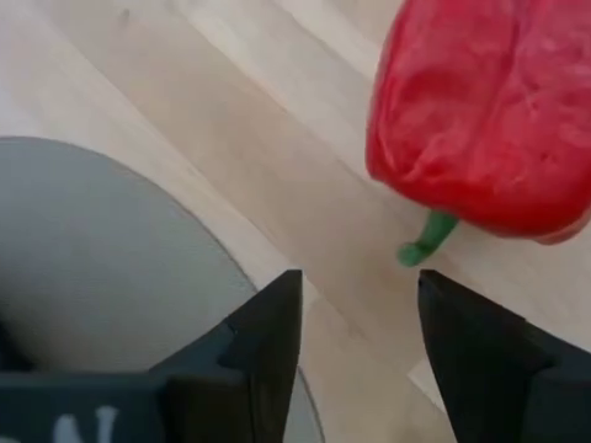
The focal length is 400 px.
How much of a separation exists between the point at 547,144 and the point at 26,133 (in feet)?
0.799

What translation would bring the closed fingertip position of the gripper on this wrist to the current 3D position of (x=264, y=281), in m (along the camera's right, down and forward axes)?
(-0.032, 0.009, 0.073)

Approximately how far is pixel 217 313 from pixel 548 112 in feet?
0.506

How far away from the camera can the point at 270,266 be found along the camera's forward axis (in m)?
0.180

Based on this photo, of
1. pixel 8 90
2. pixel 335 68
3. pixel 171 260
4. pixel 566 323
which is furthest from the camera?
pixel 8 90

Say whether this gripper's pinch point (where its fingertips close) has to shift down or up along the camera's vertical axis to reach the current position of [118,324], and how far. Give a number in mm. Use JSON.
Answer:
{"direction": "down", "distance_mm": 33}

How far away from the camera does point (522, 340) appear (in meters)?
0.065

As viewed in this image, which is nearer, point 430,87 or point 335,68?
point 430,87

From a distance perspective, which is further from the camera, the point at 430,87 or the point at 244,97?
the point at 244,97

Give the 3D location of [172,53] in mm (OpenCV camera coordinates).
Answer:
(-58, -80, 194)

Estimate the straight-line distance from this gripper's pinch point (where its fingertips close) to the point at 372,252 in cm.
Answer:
6.0

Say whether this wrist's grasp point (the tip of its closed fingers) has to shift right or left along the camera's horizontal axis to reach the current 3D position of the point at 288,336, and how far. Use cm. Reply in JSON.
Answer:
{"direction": "left", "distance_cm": 2.0}

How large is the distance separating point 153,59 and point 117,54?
0.83 inches

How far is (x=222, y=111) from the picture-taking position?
0.611 ft

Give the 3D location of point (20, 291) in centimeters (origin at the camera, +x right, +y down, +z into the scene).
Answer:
(-14.6, 3.7, 22.3)

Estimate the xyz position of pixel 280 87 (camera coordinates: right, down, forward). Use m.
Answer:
(-0.007, -0.059, 0.178)

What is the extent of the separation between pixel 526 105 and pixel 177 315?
0.169 meters

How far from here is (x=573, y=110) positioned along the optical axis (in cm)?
8.0

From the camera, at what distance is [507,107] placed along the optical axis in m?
0.082

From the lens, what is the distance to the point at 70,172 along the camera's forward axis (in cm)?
21.3

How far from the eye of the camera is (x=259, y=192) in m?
0.181

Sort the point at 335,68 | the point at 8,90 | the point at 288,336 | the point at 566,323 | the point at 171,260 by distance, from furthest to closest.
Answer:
the point at 8,90 → the point at 171,260 → the point at 335,68 → the point at 566,323 → the point at 288,336

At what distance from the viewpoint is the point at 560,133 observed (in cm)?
8.1

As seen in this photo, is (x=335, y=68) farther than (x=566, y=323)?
Yes

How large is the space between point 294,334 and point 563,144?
7.1 centimetres

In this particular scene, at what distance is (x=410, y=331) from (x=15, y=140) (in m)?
0.225

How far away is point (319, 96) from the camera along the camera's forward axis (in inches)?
6.78
